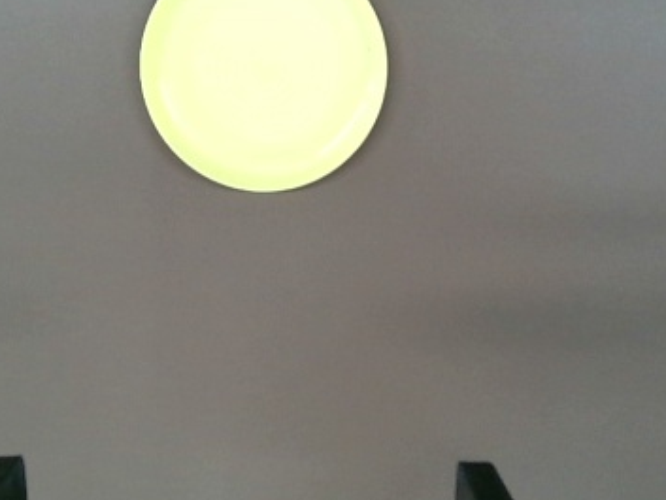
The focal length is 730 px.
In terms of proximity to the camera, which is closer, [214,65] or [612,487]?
[214,65]

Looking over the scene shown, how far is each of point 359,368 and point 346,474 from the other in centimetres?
10.1

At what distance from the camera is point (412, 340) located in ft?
2.04

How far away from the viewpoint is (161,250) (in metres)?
0.59

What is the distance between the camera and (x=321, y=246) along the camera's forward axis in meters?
0.60

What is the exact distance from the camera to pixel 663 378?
64.0 cm

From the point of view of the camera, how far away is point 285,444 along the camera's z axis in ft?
2.11

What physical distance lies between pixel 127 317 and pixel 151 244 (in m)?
0.07

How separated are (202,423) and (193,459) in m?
0.04

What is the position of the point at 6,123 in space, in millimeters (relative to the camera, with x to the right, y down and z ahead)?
(-257, -99, 557)

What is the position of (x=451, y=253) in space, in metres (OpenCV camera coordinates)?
(0.096, 0.003, 0.602)

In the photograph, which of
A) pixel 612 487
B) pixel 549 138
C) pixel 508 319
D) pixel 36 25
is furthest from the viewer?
pixel 612 487

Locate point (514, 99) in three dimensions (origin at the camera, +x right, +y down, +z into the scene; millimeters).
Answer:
(140, -118, 570)

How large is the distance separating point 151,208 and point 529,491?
0.41 m

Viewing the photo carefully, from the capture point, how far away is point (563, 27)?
0.56 m

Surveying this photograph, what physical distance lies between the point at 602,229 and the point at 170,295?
1.170ft

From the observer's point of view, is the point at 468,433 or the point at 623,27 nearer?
the point at 623,27

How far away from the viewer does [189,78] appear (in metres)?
0.55

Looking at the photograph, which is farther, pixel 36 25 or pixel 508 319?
pixel 508 319

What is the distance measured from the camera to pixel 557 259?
0.61m

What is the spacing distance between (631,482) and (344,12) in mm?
477

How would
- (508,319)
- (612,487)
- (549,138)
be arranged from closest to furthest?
1. (549,138)
2. (508,319)
3. (612,487)

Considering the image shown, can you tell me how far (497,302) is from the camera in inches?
24.22
